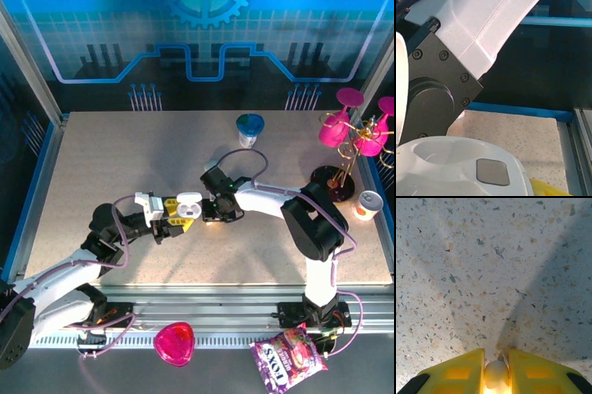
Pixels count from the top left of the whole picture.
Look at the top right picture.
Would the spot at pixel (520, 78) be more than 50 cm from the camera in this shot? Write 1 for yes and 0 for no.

1

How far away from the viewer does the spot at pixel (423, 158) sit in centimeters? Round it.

8

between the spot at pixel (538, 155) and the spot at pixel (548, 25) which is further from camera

spot at pixel (548, 25)

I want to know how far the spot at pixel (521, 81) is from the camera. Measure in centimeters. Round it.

76

